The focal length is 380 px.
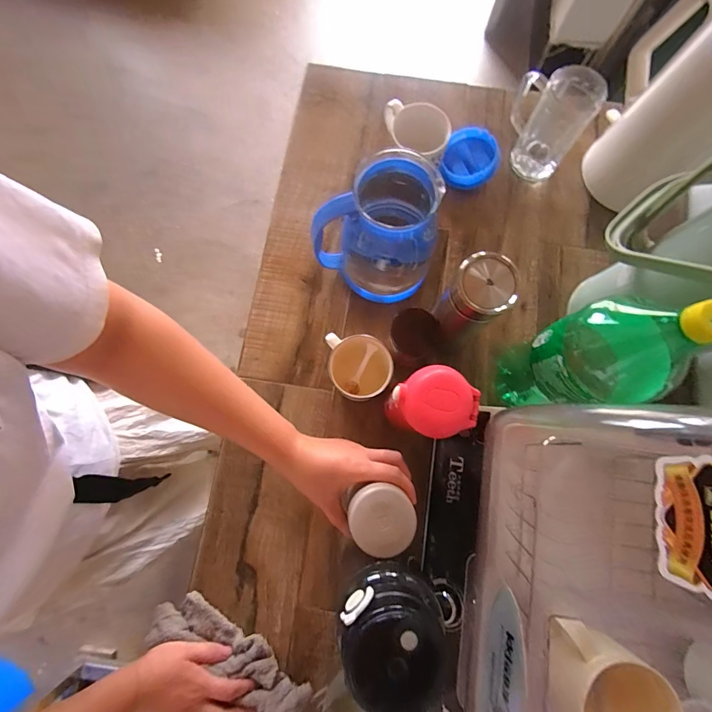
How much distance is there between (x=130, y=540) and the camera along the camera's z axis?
56.0cm

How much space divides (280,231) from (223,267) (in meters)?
0.853

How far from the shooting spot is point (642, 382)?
0.327 meters

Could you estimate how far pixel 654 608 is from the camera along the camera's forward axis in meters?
0.423

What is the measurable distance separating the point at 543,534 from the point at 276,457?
327 mm

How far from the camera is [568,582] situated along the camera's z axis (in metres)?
0.433

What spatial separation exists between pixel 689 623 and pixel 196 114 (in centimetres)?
197.2

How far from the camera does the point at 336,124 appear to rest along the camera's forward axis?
66.4 cm

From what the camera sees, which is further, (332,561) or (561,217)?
(561,217)

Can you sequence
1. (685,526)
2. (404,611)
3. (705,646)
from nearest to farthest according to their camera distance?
1. (685,526)
2. (404,611)
3. (705,646)

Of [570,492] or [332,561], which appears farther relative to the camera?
[332,561]

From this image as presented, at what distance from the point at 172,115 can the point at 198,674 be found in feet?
5.929

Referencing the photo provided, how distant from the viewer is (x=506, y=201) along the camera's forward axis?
0.652 meters

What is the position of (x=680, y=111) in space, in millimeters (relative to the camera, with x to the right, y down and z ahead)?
(433, -326, 506)

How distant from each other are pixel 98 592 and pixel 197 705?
0.208m

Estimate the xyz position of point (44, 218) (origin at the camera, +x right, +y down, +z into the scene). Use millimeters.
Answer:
(-209, -92, 254)

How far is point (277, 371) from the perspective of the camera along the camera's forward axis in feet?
1.917

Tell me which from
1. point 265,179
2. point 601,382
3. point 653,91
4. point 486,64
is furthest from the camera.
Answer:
point 486,64

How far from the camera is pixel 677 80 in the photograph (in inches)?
19.52

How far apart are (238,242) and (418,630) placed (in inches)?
54.78

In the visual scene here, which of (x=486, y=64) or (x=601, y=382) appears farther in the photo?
(x=486, y=64)

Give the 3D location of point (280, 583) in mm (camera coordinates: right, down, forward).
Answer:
(-105, 316, 526)

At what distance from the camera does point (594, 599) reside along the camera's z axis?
0.431 m
